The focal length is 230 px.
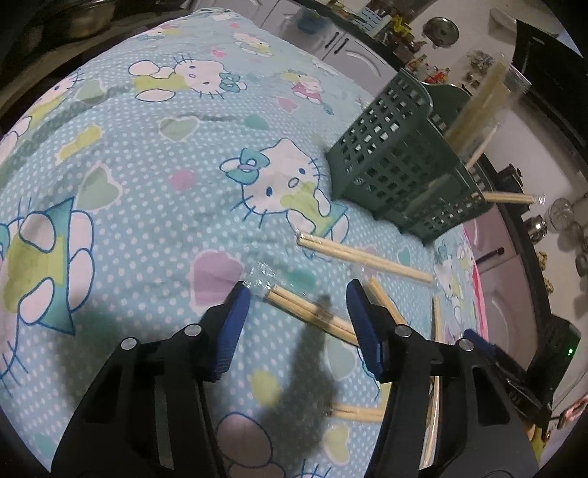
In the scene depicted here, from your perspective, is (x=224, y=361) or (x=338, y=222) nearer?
(x=224, y=361)

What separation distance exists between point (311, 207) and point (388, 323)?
0.11 metres

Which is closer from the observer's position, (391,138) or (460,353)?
(460,353)

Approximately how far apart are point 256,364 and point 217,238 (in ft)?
0.23

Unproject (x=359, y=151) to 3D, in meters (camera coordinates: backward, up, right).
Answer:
(-0.181, 0.071, 0.057)

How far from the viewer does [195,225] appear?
115 millimetres

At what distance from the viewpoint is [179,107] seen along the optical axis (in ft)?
0.47

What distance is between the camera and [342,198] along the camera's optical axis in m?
0.20

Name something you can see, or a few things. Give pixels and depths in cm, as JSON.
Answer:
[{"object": "patterned cloth", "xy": [147, 184], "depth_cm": 10.7}, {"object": "green basket", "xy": [401, 166], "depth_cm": 16.5}]

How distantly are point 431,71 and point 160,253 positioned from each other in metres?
1.92

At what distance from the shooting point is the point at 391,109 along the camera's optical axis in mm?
153

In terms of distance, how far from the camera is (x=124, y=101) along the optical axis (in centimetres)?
11.7

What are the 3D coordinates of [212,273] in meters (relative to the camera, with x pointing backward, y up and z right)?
(-0.109, -0.020, -0.041)

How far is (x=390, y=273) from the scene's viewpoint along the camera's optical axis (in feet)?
0.63

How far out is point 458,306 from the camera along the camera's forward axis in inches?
10.34

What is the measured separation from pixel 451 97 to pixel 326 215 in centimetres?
18.6

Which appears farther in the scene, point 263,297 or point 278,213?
point 278,213

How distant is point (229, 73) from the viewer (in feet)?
0.68
